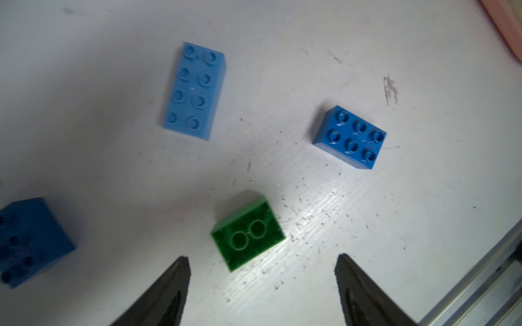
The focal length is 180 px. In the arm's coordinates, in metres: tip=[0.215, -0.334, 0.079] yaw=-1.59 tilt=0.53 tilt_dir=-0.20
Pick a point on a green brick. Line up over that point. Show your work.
Green brick: pixel (249, 231)
Spot straight below the gripper: (254, 233)
Offset right in the image ≈ -0.003 m
Offset up in the image ≈ 0.002 m
Image right, in the arm's axes = (cos(yaw), sin(yaw)) = (cos(-1.59), sin(-1.59)) = (-0.019, -1.000)
Image up, in the arm's axes = (-sin(yaw), cos(yaw)) = (1.000, -0.019)
Move = offset right · image right + offset up · image up = -0.003 · (-0.019, -1.000) + 0.002 · (1.000, -0.019) = (0.002, 0.003) m
Goal = tip + move = (0.215, -0.334) + (0.002, 0.003) = (0.217, -0.331) m
Length of the move = √(0.002² + 0.003²) = 0.004 m
Lined up already (within 0.02 m)? 0.004 < 0.02, so yes
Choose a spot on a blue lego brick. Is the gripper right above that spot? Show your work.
Blue lego brick: pixel (202, 65)
Spot straight below the gripper: (254, 233)
Offset right in the image ≈ -0.039 m
Offset up in the image ≈ 0.121 m
Image right, in the arm's axes = (cos(yaw), sin(yaw)) = (cos(-1.59), sin(-1.59)) = (-0.019, -1.000)
Image up, in the arm's axes = (-sin(yaw), cos(yaw)) = (1.000, -0.019)
Move = offset right · image right + offset up · image up = -0.039 · (-0.019, -1.000) + 0.121 · (1.000, -0.019) = (0.122, 0.037) m
Goal = tip + move = (0.215, -0.334) + (0.122, 0.037) = (0.337, -0.297) m
Length of the move = √(0.122² + 0.037²) = 0.127 m
Lined up (within 0.02 m)? 0.127 ≥ 0.02, so no
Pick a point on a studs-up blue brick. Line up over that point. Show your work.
Studs-up blue brick: pixel (348, 137)
Spot straight below the gripper: (254, 233)
Offset right in the image ≈ 0.077 m
Offset up in the image ≈ 0.069 m
Image right, in the arm's axes = (cos(yaw), sin(yaw)) = (cos(-1.59), sin(-1.59)) = (-0.019, -1.000)
Image up, in the arm's axes = (-sin(yaw), cos(yaw)) = (1.000, -0.019)
Move = offset right · image right + offset up · image up = 0.077 · (-0.019, -1.000) + 0.069 · (1.000, -0.019) = (0.068, -0.078) m
Goal = tip + move = (0.215, -0.334) + (0.068, -0.078) = (0.283, -0.412) m
Length of the move = √(0.068² + (-0.078)²) = 0.103 m
Lined up already (within 0.02 m)? 0.103 ≥ 0.02, so no
